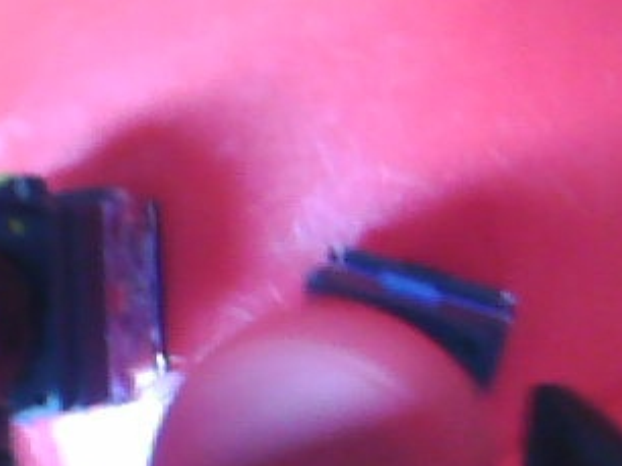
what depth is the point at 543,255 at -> Roughly 16.8 centimetres
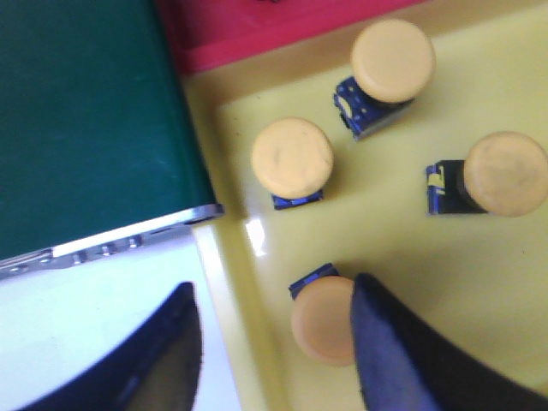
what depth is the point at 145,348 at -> Roughly 8.0 centimetres
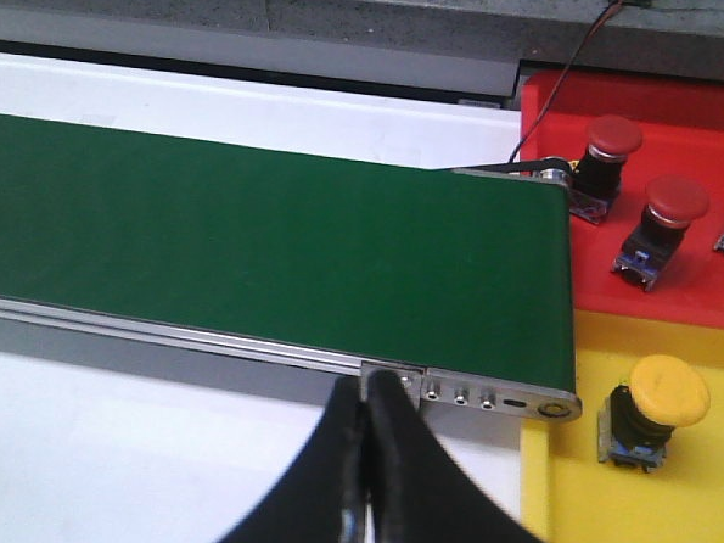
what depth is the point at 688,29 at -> Roughly 46.0 centimetres
